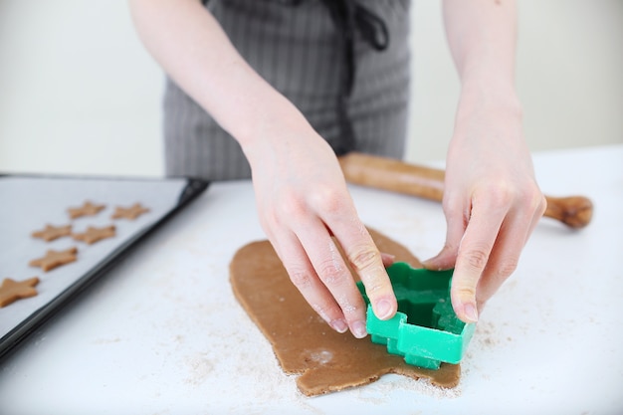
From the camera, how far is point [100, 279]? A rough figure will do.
approximately 32 in
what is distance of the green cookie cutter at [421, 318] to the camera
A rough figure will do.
approximately 29 in
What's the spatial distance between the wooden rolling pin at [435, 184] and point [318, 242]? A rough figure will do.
approximately 12 in
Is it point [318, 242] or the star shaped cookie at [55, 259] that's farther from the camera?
the star shaped cookie at [55, 259]
